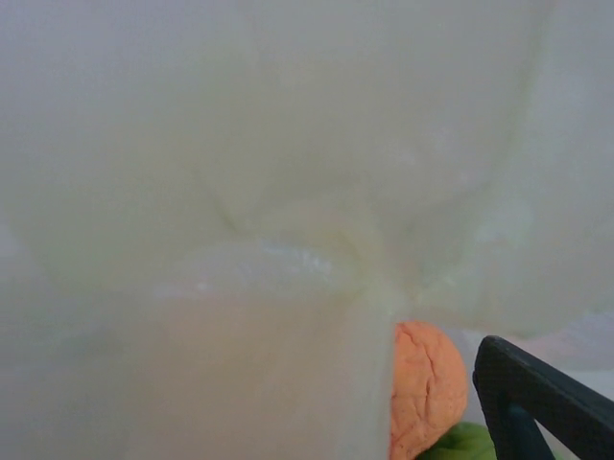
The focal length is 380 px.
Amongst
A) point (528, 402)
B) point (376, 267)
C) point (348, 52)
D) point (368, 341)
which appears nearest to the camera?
point (528, 402)

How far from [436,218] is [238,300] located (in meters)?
0.144

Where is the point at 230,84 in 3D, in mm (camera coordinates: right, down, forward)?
(-49, -97, 253)

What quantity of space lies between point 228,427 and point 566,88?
40.2cm

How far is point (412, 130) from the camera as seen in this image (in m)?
0.281

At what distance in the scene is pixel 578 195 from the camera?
0.300 metres

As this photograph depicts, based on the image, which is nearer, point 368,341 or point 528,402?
point 528,402

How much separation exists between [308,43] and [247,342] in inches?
8.79

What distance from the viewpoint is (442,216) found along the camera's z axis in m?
0.252

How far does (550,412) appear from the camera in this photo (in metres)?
0.064

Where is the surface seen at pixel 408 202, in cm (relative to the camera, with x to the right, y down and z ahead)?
(7.0, -1.7, 24.8)

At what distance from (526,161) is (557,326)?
13.6 centimetres

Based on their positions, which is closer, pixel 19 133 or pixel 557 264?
pixel 19 133

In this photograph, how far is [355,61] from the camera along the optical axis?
11.32 inches

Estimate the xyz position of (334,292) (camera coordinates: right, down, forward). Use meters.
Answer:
(0.017, 0.035, 0.200)

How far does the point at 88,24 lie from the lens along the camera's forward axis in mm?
243

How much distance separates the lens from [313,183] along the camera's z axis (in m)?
0.234

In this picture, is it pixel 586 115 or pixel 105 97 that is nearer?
pixel 105 97

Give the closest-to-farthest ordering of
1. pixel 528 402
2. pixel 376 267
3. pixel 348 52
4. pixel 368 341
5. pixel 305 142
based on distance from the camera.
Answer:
pixel 528 402
pixel 368 341
pixel 376 267
pixel 305 142
pixel 348 52

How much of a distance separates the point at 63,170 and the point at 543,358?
0.293 metres

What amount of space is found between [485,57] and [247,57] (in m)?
0.212

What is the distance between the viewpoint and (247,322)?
0.180 metres

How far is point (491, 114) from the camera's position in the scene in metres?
0.314
